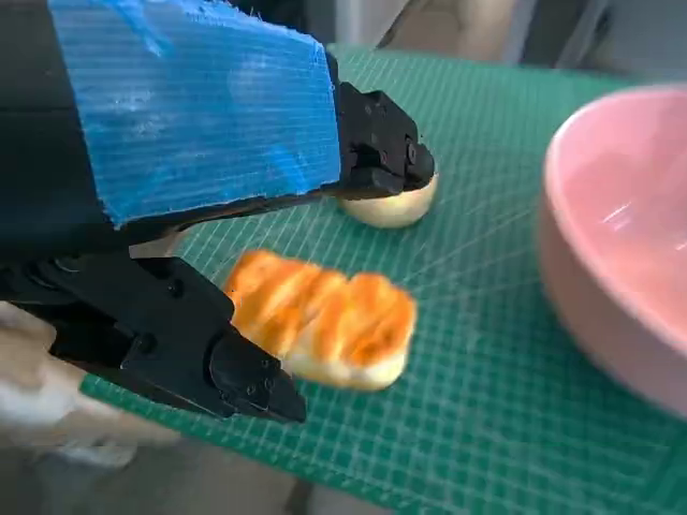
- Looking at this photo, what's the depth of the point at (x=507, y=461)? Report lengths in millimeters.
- ~208 mm
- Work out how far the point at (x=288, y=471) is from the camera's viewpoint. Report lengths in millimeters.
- ~209 mm
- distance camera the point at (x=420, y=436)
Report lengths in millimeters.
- ~217 mm
